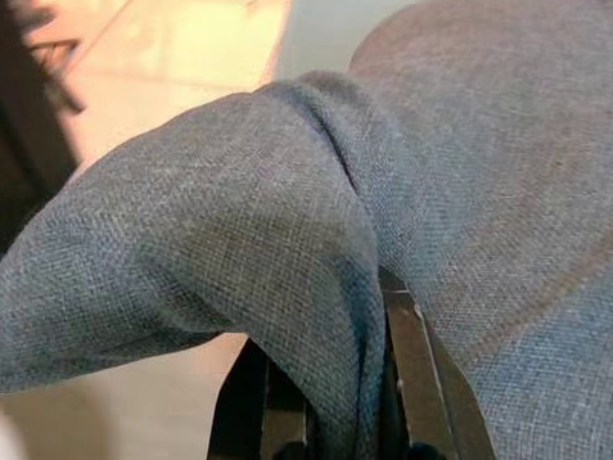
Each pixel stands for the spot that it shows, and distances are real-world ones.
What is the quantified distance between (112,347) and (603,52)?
15.0 centimetres

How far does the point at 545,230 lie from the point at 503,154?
0.022 meters

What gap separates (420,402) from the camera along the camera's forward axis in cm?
6.8

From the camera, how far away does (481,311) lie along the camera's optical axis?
3.99 inches

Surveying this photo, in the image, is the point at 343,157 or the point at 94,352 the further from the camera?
the point at 343,157

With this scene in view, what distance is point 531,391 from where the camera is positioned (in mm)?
90

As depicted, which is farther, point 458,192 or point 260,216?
point 458,192

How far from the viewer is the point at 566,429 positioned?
8.6 cm

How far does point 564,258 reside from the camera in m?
0.108

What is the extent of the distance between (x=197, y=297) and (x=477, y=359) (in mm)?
52

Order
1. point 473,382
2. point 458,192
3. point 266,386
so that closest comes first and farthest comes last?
1. point 266,386
2. point 473,382
3. point 458,192

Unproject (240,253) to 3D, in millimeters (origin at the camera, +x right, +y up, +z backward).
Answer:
(-9, -3, -71)

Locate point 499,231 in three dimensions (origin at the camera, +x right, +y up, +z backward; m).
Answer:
(0.042, 0.000, -0.114)

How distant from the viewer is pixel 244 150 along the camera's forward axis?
0.089 m

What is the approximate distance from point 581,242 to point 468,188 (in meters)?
0.026

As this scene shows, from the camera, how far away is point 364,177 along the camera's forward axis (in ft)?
0.344

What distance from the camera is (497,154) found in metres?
0.126

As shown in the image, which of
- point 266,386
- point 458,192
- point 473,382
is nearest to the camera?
point 266,386

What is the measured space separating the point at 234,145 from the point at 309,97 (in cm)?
2.9

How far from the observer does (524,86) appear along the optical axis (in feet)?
0.456

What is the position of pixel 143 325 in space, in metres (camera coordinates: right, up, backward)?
(-0.024, -0.014, -0.078)

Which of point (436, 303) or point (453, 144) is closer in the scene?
point (436, 303)

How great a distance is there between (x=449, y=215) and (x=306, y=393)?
0.062 metres
